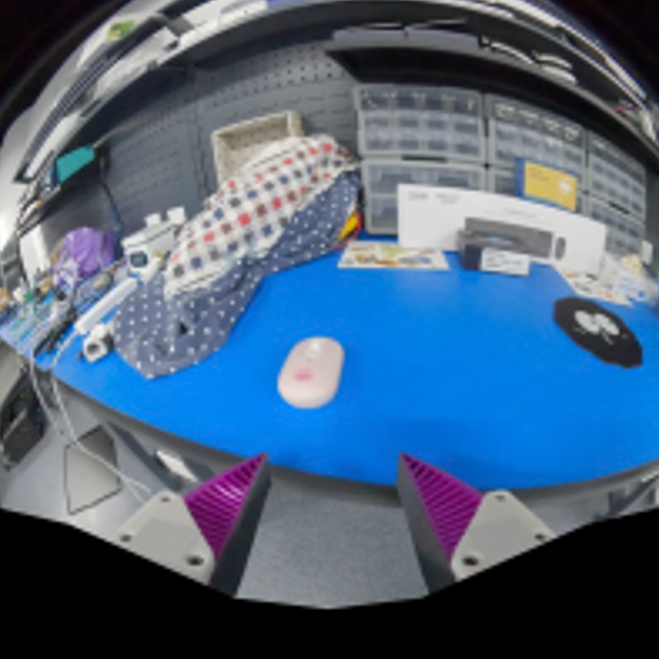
1. which of the spot at pixel (x=289, y=235) and the spot at pixel (x=553, y=500) does the camera see from farther away
the spot at pixel (x=289, y=235)
2. I need to know which of the spot at pixel (x=209, y=316) and the spot at pixel (x=88, y=262) is farther from the camera.
the spot at pixel (x=88, y=262)
3. What's the z-distance of the spot at pixel (x=239, y=145) from the camera? Round it.
approx. 0.74m
4. Which is further off, the spot at pixel (x=533, y=453) or the spot at pixel (x=132, y=503)?
the spot at pixel (x=132, y=503)
5. distance the spot at pixel (x=289, y=235) and the spot at pixel (x=132, y=503)
Round it.
approx. 1.35m
